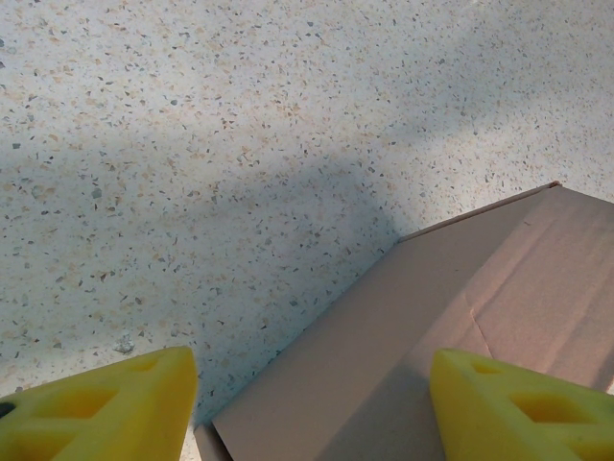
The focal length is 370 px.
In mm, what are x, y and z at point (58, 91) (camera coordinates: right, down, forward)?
(-120, -67, 179)

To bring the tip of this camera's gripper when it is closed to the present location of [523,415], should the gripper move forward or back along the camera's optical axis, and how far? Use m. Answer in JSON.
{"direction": "back", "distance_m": 0.033}

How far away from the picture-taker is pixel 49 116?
0.17 m

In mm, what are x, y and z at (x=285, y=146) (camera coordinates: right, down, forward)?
(-13, -49, 218)

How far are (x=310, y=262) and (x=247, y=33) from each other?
0.14 meters

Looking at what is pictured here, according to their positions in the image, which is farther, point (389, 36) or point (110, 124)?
point (389, 36)

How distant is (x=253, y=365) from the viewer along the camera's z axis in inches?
7.22

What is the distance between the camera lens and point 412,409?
0.298 ft

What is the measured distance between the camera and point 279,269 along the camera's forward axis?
0.20m

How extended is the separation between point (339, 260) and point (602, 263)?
123 millimetres

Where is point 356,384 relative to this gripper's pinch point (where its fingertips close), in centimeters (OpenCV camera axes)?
(1.3, 0.9, 1.2)

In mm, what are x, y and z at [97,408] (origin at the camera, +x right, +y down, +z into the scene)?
(-41, 35, 72)

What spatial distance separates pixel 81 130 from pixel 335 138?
0.452 ft

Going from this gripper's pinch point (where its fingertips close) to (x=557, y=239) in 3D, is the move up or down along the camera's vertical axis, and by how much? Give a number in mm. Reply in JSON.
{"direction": "up", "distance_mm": 31}

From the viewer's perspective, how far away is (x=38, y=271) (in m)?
0.16

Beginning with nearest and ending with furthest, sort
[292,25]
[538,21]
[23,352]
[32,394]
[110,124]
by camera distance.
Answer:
[32,394], [23,352], [110,124], [292,25], [538,21]

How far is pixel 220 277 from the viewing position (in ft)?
0.61

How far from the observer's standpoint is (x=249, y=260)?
19.5 cm

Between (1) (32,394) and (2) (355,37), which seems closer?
(1) (32,394)

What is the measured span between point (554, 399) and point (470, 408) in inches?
0.59

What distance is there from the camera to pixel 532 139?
30.5cm

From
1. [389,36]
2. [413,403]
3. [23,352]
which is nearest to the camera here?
[413,403]

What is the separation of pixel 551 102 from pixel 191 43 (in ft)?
1.00

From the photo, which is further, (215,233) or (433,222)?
(433,222)

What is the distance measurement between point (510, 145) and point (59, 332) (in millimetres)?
318

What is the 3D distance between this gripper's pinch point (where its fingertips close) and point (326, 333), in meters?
0.07

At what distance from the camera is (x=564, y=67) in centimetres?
34.7
